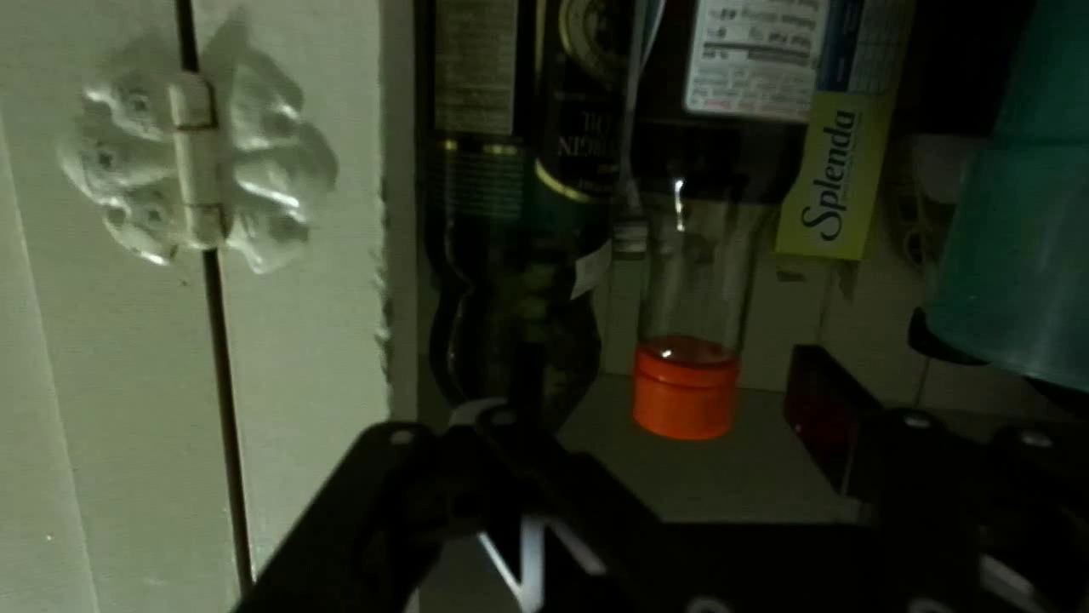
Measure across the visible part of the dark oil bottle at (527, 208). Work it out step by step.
Real size ≈ 5.9 cm
Opposite edges: (427, 201), (608, 215)
Size in the image = √((608 − 427)² + (215 − 201)²) = 182 px
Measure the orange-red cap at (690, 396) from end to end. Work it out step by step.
Real size ≈ 3.0 cm
Opposite edges: (634, 389), (734, 403)
Size in the image = √((734 − 634)² + (403 − 389)²) = 101 px
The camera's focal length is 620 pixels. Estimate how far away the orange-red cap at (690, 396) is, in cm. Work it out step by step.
Depth = focal length × real size / size in the image = 620 × 3.0 / 101 = 18.4 cm
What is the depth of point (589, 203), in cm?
19.8
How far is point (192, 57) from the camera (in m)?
0.144
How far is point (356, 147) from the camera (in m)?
0.144
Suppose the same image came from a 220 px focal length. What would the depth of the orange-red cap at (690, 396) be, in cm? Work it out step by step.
Depth = focal length × real size / size in the image = 220 × 3.0 / 101 = 6.5 cm
